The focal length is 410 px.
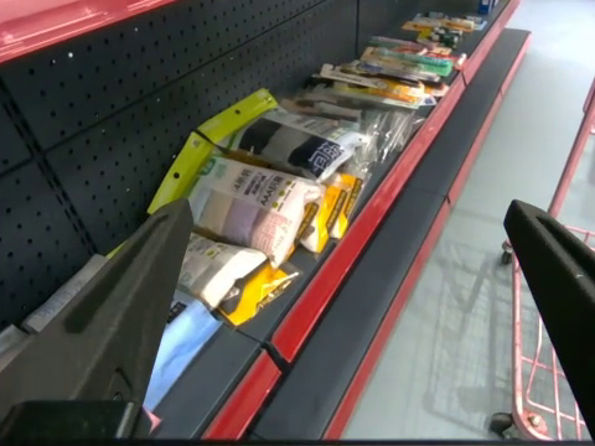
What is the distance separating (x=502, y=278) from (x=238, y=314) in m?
0.955

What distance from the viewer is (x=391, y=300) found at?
990mm

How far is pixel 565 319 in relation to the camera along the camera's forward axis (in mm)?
98

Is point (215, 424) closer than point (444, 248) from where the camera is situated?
Yes

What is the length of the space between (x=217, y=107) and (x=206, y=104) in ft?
0.091

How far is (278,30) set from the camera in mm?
819

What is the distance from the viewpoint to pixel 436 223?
1191 millimetres

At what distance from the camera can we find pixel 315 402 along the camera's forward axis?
82.4cm

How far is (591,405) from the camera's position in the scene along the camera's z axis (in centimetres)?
8.7

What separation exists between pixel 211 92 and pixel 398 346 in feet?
2.447

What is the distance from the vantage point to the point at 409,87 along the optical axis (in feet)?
3.005

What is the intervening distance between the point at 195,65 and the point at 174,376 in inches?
18.58

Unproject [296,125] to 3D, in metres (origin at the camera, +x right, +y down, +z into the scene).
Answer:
(0.000, -0.152, 0.648)

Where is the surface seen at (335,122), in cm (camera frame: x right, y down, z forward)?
(7.0, -18.3, 74.3)

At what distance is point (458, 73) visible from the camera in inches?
39.79

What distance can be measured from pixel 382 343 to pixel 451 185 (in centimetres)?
60.2

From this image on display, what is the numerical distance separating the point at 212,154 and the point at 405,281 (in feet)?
2.036

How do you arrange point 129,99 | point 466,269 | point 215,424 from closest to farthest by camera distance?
point 215,424 < point 129,99 < point 466,269

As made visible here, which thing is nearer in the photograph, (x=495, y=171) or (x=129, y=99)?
(x=129, y=99)

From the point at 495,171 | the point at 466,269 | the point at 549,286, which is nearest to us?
the point at 549,286

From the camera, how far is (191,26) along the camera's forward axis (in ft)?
2.100

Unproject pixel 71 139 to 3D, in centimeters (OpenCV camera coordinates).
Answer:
(-28.5, -10.5, 53.4)

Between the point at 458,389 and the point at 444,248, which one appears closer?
the point at 458,389
